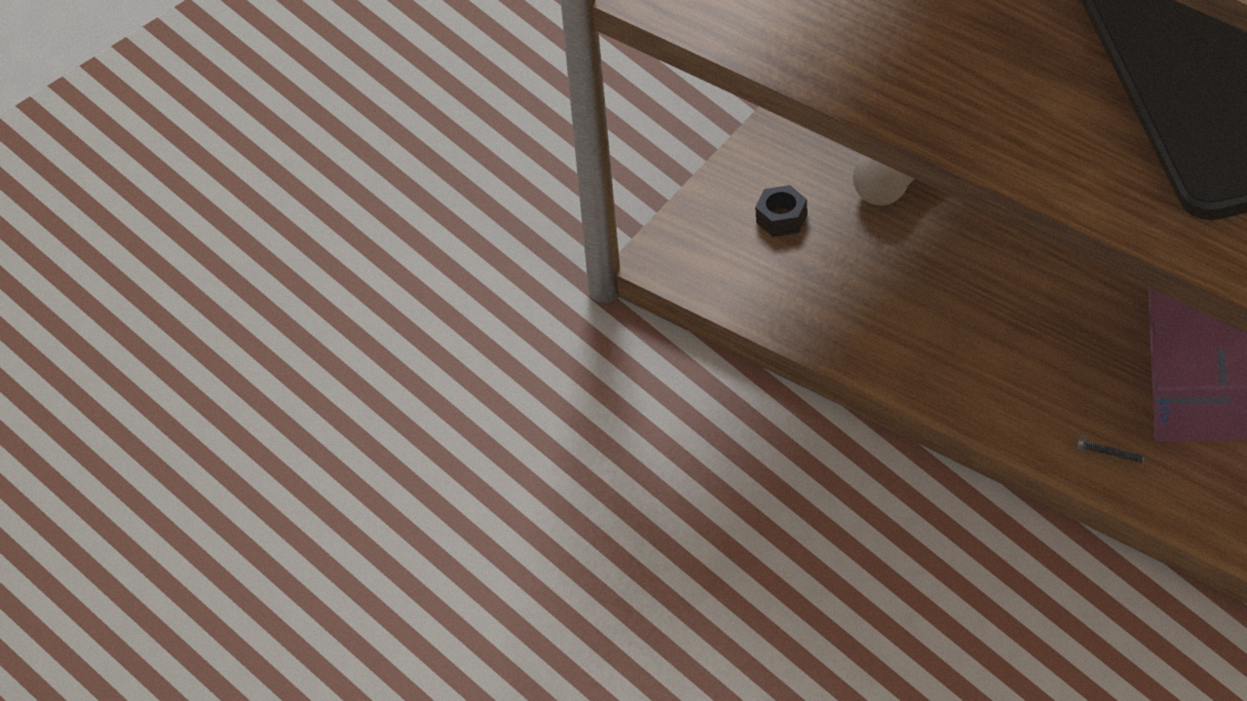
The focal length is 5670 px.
The distance from the camera to the nut at x=777, y=202 is 2.0 metres.
From where the picture was taken, the bolt at x=1108, y=450 is about 1.9 metres away.
In camera coordinates, the spot at x=1117, y=208 has a depth of 1.8 metres.
The distance of the bolt at x=1108, y=450 from the spot at x=605, y=221 is about 0.2 metres.
